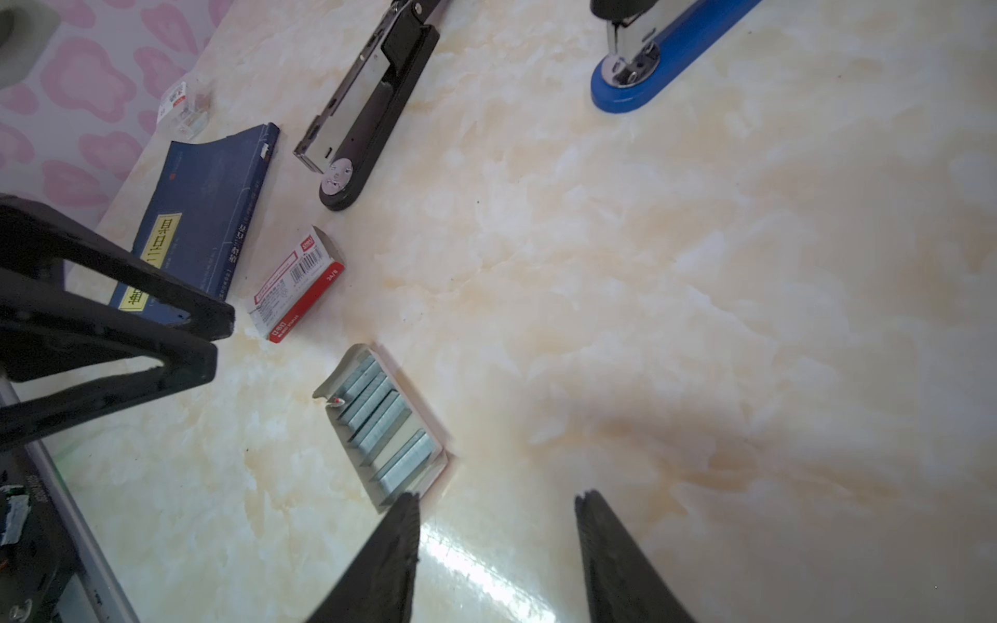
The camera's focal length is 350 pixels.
Which way would you flick the black stapler at (367, 112), right or left from the camera's view, to widen its gap to the dark blue book at (206, 216)?
Answer: right
Hauling the black stapler at (367, 112) over to the dark blue book at (206, 216), which side of the black stapler at (367, 112) is the trailing side, left or right?
Answer: right
After the wrist spins the camera 180 degrees about its viewing axis, where does the white-and-red box at (297, 284) appear, right or left?
Answer: right
